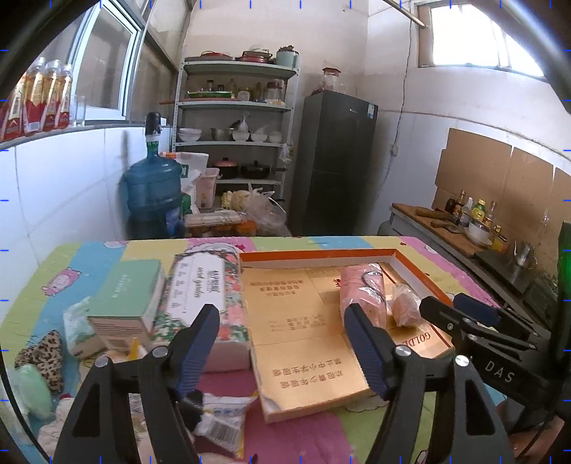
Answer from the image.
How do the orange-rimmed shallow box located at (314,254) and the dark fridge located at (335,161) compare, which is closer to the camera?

The orange-rimmed shallow box.

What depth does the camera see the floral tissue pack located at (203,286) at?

~20.1 cm.

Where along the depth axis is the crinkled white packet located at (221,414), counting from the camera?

~11.9 cm.

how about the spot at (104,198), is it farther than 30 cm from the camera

Yes.

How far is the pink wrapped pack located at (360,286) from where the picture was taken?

~23.9 cm.

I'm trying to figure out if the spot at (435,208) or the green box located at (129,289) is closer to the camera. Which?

The green box located at (129,289).

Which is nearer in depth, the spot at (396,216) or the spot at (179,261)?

The spot at (179,261).

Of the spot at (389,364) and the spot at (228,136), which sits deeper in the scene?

The spot at (228,136).

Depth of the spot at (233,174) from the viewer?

~184.4 cm.

